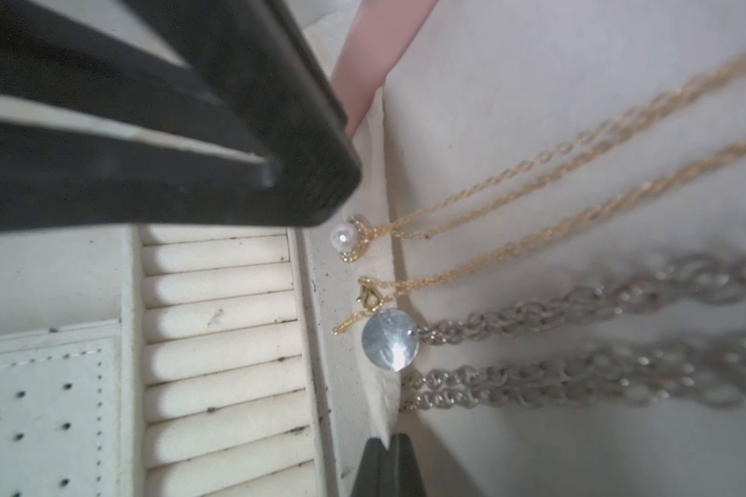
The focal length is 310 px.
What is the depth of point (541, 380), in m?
0.07
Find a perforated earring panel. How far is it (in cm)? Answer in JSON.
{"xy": [27, 426], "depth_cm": 15.5}
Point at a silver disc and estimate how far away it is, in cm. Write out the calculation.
Position in the image: (389, 338)
Edge pixels: (365, 324), (417, 353)
Size in the image = sqrt((417 - 365)**2 + (353 - 324)**2) = 60 px
Actual size ~ 1.9 cm
Depth = focal length * actual size / size in the image = 310 * 1.9 / 60 = 9.8 cm
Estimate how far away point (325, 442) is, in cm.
13.0
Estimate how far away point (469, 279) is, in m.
0.09
